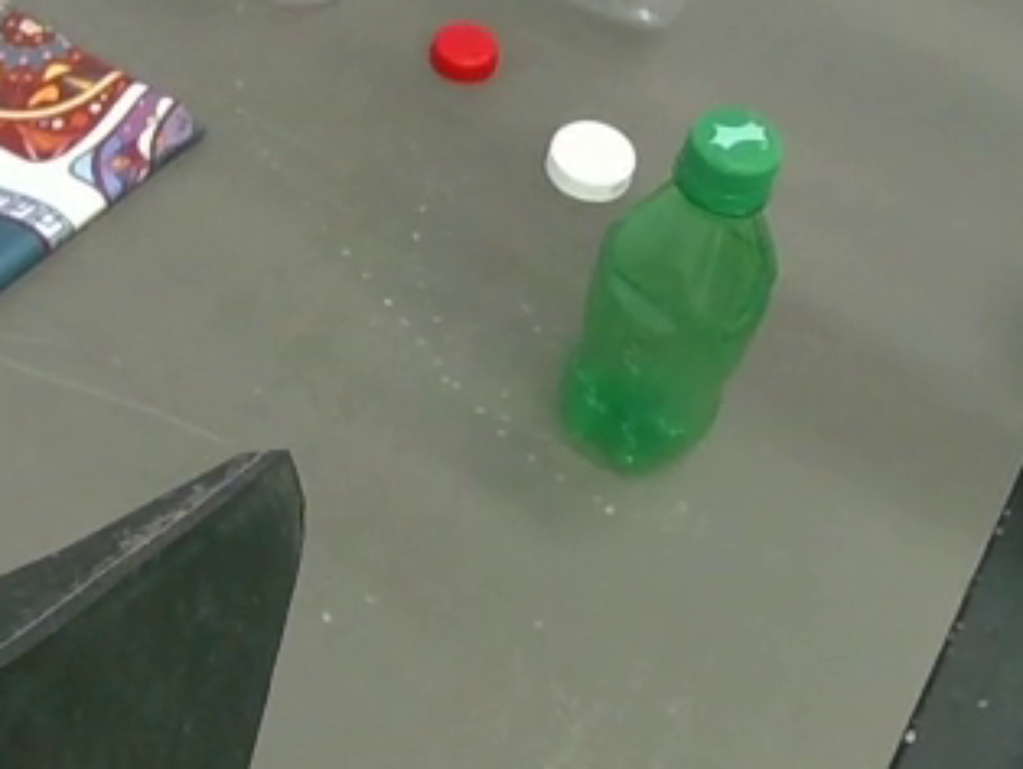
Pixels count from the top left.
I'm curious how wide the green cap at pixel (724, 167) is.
Something like 2.9 cm.

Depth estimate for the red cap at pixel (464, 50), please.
The depth is 60.5 cm.

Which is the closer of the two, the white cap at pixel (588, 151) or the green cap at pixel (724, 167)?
Closer: the green cap

